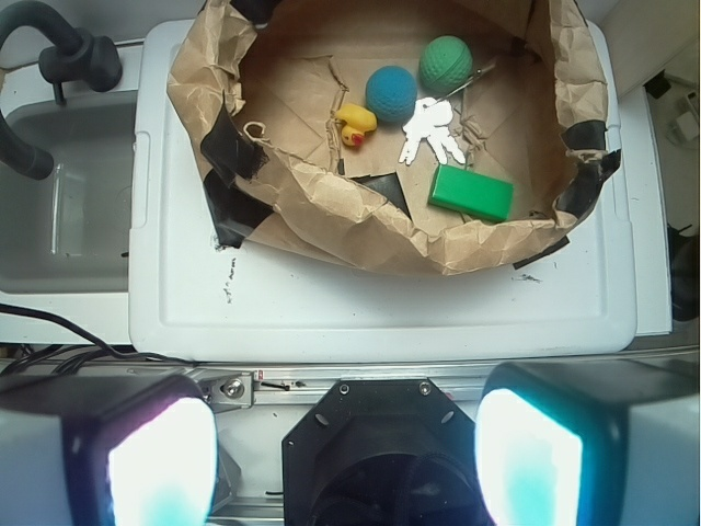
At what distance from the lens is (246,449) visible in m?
0.288

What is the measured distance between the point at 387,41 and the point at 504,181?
154mm

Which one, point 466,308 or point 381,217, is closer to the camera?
point 381,217

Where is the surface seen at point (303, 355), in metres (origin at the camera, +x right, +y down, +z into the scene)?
(-0.023, 0.069, 0.286)

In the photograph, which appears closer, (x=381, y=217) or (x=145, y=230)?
(x=381, y=217)

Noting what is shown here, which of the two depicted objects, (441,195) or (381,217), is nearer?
(381,217)

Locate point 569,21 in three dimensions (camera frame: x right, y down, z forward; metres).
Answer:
(0.139, -0.146, 0.195)

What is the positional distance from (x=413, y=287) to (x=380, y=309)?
32 mm

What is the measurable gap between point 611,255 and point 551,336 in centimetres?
8.8

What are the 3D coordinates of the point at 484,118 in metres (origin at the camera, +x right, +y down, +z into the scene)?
(0.124, -0.122, 0.289)

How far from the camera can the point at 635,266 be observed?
0.291m

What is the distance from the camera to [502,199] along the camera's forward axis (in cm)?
27.7

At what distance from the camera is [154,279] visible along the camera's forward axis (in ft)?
0.961

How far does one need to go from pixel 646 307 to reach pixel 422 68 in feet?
0.913

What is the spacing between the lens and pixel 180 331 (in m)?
0.289

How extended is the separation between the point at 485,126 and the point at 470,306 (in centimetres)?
14.7

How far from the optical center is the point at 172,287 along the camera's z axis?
293 millimetres

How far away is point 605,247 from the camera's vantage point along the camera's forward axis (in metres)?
0.292

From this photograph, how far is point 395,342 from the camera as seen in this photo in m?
0.286

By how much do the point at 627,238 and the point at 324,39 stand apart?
309mm

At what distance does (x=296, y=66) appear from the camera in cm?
30.3
